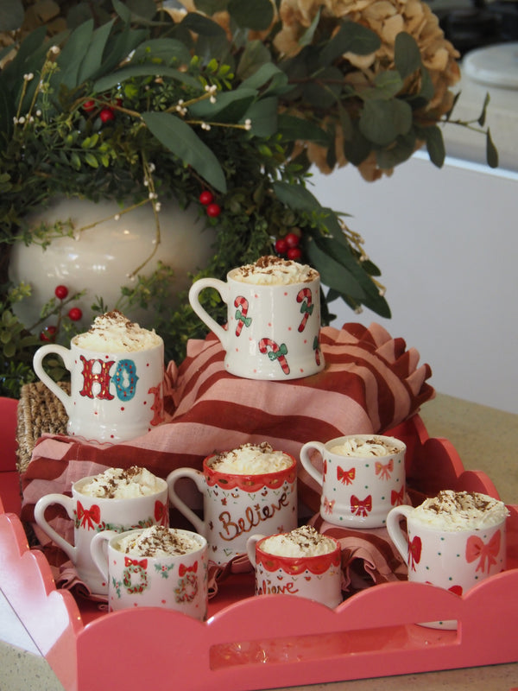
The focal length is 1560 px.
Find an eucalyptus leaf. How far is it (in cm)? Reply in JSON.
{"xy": [143, 72], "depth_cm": 151.3}
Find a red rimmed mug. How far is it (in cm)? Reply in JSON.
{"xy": [238, 505], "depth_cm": 127.2}
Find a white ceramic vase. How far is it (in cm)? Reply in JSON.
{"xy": [107, 254], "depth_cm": 158.4}
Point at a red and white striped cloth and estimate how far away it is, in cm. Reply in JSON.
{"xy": [253, 409], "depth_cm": 134.6}
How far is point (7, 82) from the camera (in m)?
1.592
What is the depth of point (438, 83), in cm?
180.7
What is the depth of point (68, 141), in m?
1.527
